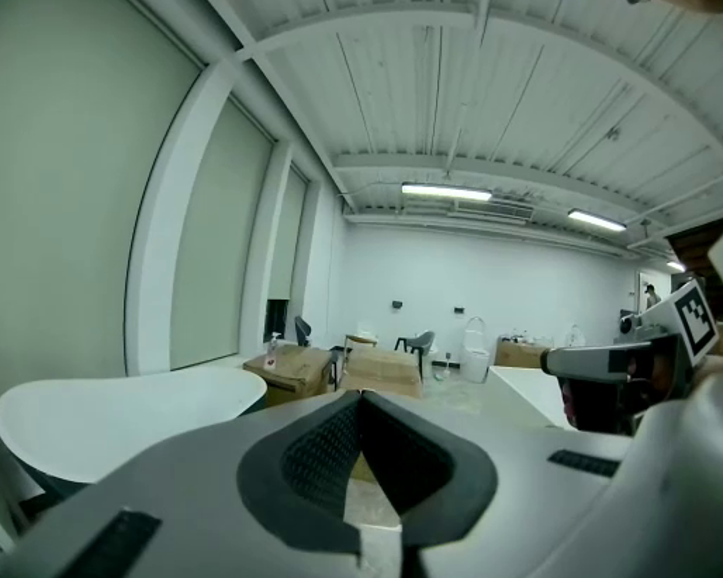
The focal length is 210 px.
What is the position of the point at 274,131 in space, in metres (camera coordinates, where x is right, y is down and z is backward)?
(-0.887, -1.624, -1.803)

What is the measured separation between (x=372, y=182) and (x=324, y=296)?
207.8 cm

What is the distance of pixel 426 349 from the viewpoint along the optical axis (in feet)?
8.195

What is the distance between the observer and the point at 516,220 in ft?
10.489

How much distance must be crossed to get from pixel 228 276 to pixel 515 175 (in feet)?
11.358

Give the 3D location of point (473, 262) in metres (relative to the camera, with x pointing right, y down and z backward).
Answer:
(2.189, -0.520, -3.891)

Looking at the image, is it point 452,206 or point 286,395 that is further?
point 452,206

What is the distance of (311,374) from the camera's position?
1473 mm

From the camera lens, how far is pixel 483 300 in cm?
380.6

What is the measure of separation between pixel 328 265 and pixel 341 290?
0.899 m

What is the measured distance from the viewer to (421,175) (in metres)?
2.934

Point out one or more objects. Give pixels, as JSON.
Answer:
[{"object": "bathtub", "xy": [101, 418]}]

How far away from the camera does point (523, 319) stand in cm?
361.5

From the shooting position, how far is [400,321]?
4.079 m

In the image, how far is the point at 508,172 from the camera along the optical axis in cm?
221.2

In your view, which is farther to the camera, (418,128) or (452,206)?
(452,206)

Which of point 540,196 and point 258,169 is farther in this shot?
point 540,196

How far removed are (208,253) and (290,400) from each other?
1275 mm
